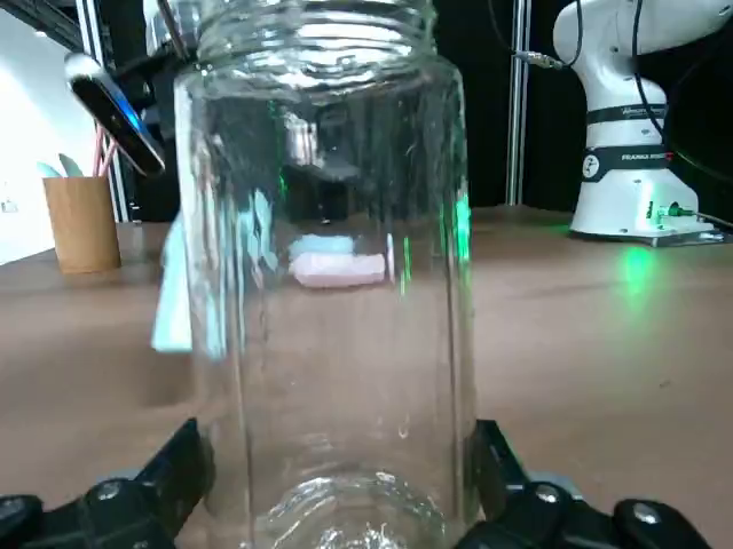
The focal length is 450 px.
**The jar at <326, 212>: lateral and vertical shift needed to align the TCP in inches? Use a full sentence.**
For a straight-on approach to the jar at <326, 212>, shift the end effector 0.1 inches left and 2.9 inches up.

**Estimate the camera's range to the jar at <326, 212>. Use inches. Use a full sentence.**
The range from the camera to the jar at <326, 212> is 4.4 inches.

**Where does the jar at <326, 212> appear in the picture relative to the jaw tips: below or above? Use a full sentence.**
The jar at <326, 212> appears above the jaw tips in the picture.

